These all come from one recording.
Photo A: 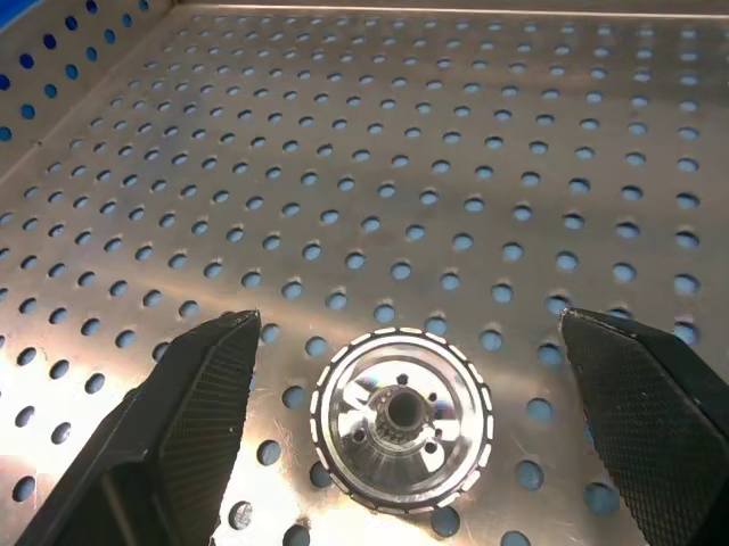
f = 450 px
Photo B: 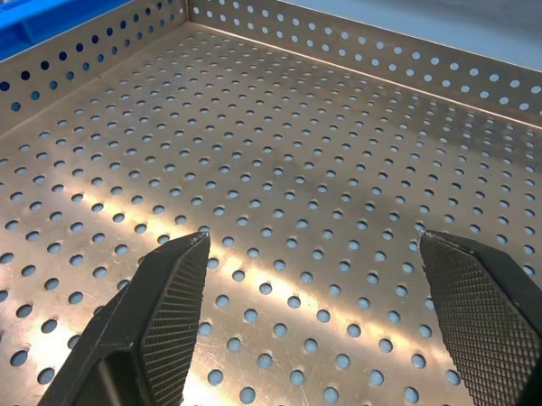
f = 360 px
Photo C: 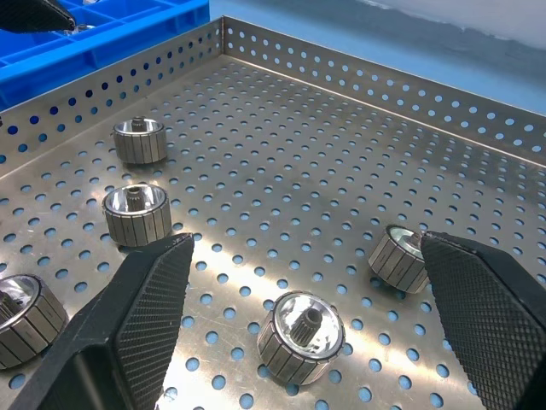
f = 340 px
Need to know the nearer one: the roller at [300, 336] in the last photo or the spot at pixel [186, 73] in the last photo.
The roller at [300, 336] in the last photo.

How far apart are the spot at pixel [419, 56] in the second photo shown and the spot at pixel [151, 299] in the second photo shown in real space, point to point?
Approx. 31.9 cm.

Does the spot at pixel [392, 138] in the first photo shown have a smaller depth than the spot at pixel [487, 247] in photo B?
No.

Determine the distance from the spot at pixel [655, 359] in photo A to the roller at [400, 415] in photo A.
Approx. 5.6 cm.

